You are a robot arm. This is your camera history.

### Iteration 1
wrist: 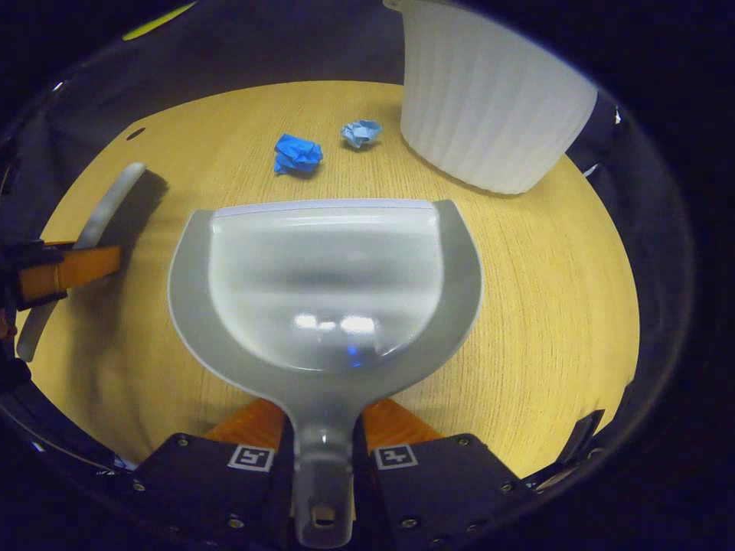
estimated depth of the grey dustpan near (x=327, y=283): 16.3 cm

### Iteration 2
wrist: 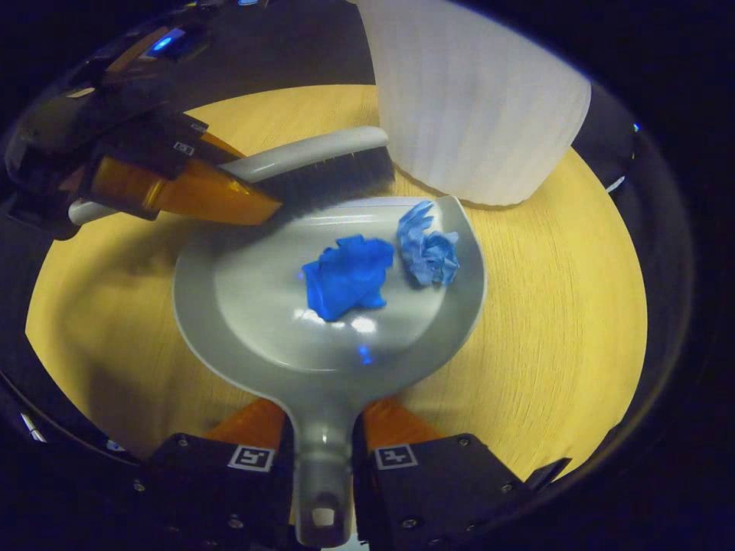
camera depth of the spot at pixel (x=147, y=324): 18.0 cm
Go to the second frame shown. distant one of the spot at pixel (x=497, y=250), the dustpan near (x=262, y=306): the spot at pixel (x=497, y=250)
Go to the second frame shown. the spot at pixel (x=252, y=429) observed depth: 8.2 cm
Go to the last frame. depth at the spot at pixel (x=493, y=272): 20.6 cm
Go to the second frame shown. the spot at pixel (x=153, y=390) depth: 15.0 cm
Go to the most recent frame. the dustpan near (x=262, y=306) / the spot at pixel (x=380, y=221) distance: 11.5 cm
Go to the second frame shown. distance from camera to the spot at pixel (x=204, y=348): 11.5 cm
